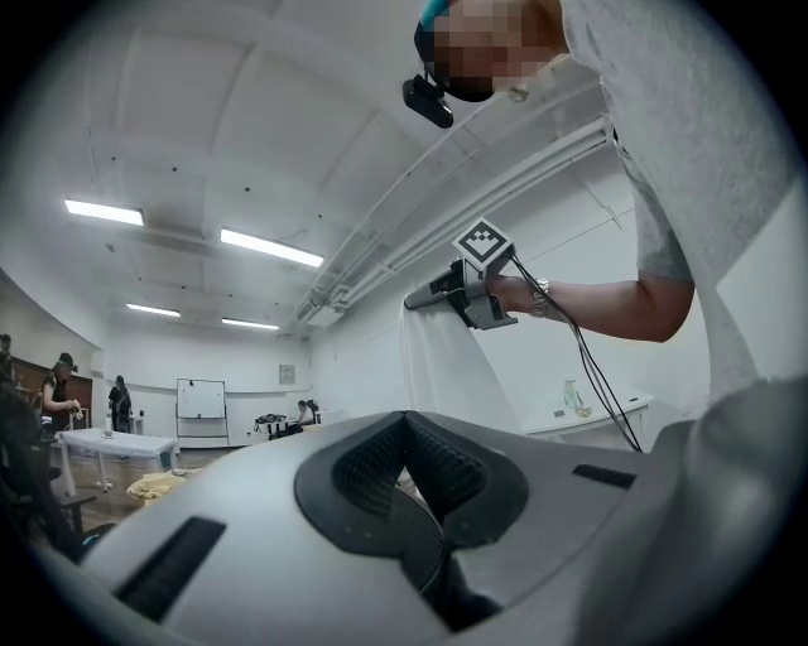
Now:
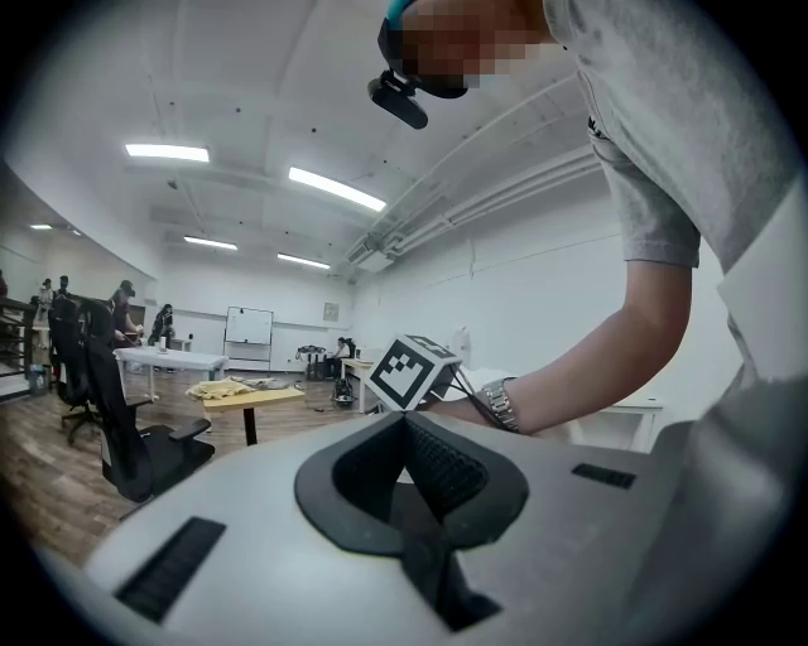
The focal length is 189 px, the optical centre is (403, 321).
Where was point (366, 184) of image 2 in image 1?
[302, 241]
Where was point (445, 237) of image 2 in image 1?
[389, 284]
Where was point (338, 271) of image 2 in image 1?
[289, 330]
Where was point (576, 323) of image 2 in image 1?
[532, 344]
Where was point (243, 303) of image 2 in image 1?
[191, 374]
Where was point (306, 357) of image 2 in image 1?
[265, 428]
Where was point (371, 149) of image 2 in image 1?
[305, 205]
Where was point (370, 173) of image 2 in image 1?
[305, 229]
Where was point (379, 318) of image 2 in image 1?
[337, 374]
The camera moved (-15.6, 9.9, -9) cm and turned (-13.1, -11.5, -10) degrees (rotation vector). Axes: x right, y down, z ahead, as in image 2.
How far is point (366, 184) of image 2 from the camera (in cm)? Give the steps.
In image 1: (302, 241)
Lens distortion: too large to triangulate
Depth ≈ 273.3 cm
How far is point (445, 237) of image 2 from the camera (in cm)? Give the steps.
In image 1: (389, 284)
Lens distortion: small
With the camera's turn undone = (389, 284) rotated by (13.1, 11.5, 10) degrees = (439, 237)
Disparity in x = 439 - 445 = -6 px, too small to triangulate
Depth ≈ 315.4 cm
